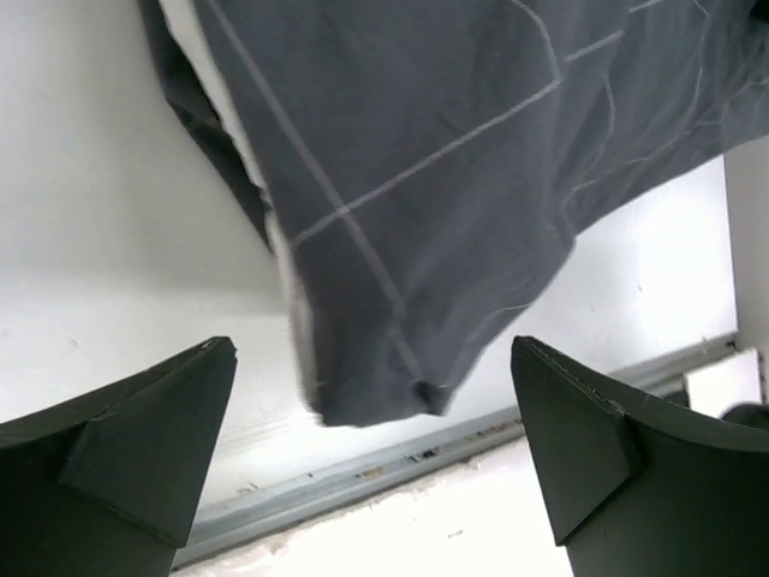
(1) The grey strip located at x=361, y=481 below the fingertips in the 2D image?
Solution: yes
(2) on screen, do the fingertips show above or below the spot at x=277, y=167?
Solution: below
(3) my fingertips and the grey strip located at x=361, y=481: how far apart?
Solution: 24.0 cm
